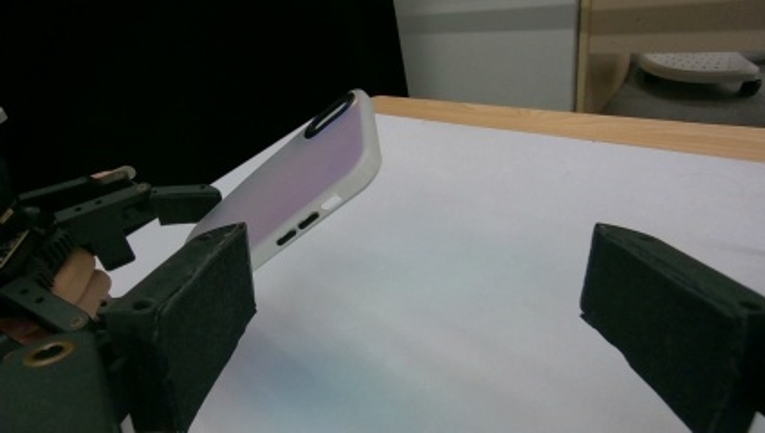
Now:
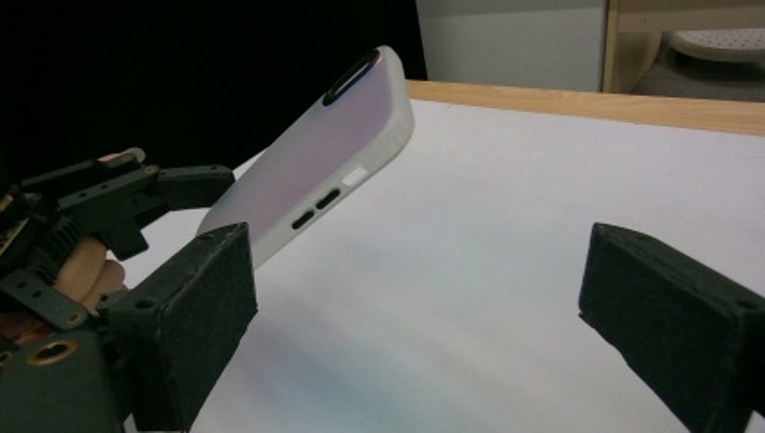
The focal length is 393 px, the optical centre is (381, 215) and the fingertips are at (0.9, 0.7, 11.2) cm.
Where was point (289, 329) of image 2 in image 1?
[278, 335]
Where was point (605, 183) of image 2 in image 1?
[564, 197]
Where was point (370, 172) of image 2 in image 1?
[345, 199]
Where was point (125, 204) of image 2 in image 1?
[116, 218]
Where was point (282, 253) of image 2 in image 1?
[269, 264]
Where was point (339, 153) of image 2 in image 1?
[318, 183]
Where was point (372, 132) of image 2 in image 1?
[346, 167]
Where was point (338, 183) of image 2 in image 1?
[317, 207]
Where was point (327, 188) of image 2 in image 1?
[308, 211]
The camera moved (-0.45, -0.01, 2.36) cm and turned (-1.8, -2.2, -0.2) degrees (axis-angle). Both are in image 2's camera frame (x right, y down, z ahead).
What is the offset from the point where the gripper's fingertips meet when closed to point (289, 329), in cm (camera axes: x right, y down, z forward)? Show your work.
Match in image 1: (278, 335)
Lens distortion: small
Corrected for the turn = (278, 335) rotated by (1.8, 2.2, 0.2) degrees = (294, 320)
Shift in y = 320 − 329 = -9 px, too small to triangulate
Depth ≈ 28.5 cm
Right of the camera = (x − centre x) × depth ÷ focal length = (289 − 381) × 28.5 ÷ 393 = -6.7 cm
Down from the camera = (y − centre y) × depth ÷ focal length = (329 − 215) × 28.5 ÷ 393 = 8.3 cm
From the fingertips = (right, down, depth) − fingertips = (-6.7, 8.3, 28.5) − (0.9, 0.7, 11.2) = (-7.6, 7.6, 17.3) cm
Between the fingers? no
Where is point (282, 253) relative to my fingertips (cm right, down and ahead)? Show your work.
Match in image 1: (269, 264)
Lens distortion: small
Corrected for the turn = (269, 264) rotated by (1.8, 2.2, 0.2) degrees = (285, 251)
Shift in x = 285 − 282 = 3 px, too small to triangulate
Depth ≈ 35.7 cm
Right of the camera = (x − centre x) × depth ÷ focal length = (282 − 381) × 35.7 ÷ 393 = -9.0 cm
Down from the camera = (y − centre y) × depth ÷ focal length = (253 − 215) × 35.7 ÷ 393 = 3.5 cm
From the fingertips = (right, down, depth) − fingertips = (-9.0, 3.5, 35.7) − (0.9, 0.7, 11.2) = (-9.9, 2.8, 24.5) cm
Between the fingers? no
